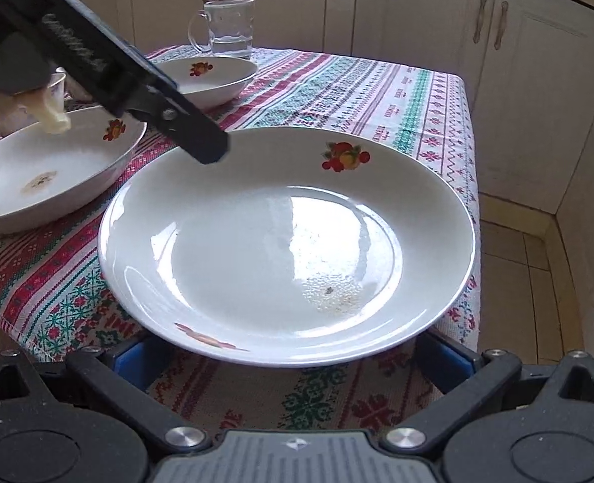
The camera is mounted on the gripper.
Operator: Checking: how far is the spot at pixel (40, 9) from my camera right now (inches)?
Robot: 3.5in from the camera.
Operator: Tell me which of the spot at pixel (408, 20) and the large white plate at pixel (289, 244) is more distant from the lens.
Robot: Farther: the spot at pixel (408, 20)
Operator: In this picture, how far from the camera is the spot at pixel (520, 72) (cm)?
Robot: The camera is 82.3cm from the spot at pixel (520, 72).
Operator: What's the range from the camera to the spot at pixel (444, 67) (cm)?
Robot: The camera is 91.3cm from the spot at pixel (444, 67).
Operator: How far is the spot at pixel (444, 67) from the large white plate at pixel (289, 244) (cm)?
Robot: I'd say 96.2cm.
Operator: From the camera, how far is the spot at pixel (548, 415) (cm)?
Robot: I'd say 5.3cm.
